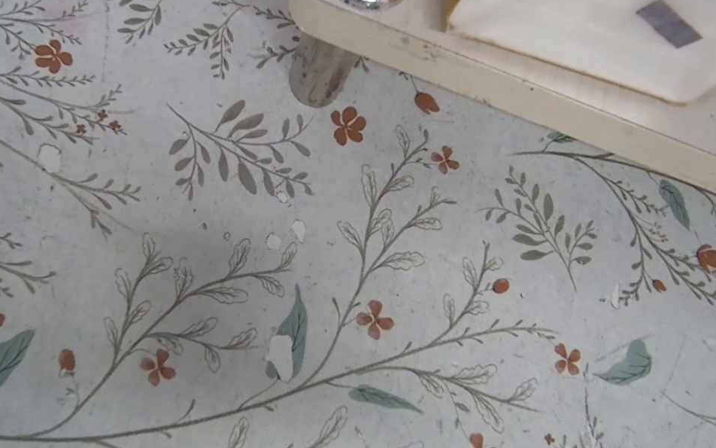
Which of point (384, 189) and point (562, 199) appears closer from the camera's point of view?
point (384, 189)

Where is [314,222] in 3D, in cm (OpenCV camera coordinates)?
(-1.9, 0.0, 20.5)

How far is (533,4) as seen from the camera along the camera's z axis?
0.15 meters

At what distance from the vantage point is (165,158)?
19.3 cm

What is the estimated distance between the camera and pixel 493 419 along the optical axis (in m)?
0.20

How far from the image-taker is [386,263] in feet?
0.69

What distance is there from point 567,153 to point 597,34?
0.319ft

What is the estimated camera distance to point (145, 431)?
0.16 m

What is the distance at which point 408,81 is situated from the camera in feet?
0.78

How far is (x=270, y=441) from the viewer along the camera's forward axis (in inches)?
6.94

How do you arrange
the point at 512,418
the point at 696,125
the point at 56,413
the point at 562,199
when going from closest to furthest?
the point at 56,413 → the point at 696,125 → the point at 512,418 → the point at 562,199

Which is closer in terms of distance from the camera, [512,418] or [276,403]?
[276,403]

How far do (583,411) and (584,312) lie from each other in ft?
0.12

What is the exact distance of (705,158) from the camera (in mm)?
187

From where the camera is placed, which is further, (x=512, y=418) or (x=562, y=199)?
(x=562, y=199)

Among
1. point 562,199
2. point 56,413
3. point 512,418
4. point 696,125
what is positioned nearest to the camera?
point 56,413

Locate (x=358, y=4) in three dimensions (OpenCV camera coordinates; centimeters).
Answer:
(-0.2, -6.3, 16.2)

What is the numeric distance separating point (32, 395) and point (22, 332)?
0.02 metres

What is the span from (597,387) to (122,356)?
0.19m

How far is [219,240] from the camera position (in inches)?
7.51

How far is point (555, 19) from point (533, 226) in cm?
9.8

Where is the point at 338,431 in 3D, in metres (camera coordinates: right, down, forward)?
(-0.008, 0.072, 0.185)

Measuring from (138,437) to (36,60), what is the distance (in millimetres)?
145
